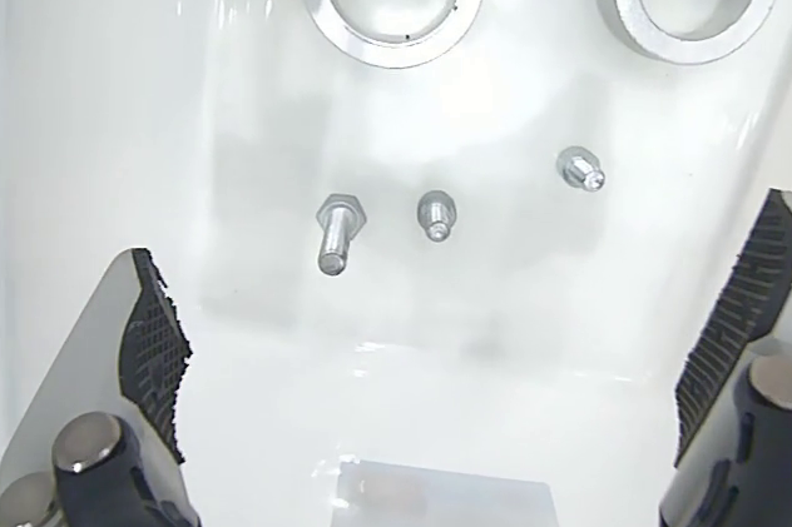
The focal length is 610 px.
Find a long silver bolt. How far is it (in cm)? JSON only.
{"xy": [341, 217], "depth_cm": 18.9}
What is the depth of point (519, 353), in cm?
22.0
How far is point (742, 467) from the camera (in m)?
0.073
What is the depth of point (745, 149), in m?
0.200
